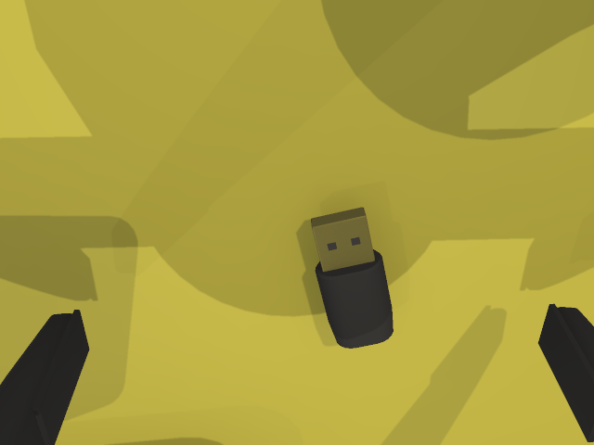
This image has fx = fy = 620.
what is distance between the surface at 338,59 and the USB stick at 352,280
(in centimetres) Answer: approx 4.8cm
Tell me how far into the scene the USB stick at 352,280 sits, measured from the camera. (in centimetres) Answer: Depth: 13.7cm.
Roughly how far is the surface at 101,226 from the surface at 81,250 in the actual scene, in centimetres? Answer: My estimate is 0.8cm.
distance camera the surface at 330,362
(in centimetres) Answer: 16.1cm, roughly.
Give me the range from the camera to the surface at 338,59. (in centimetres) Answer: Around 12.3cm.
How much more depth does the surface at 402,374 have than the surface at 512,24, in centimetres? Answer: My estimate is 4.3cm.
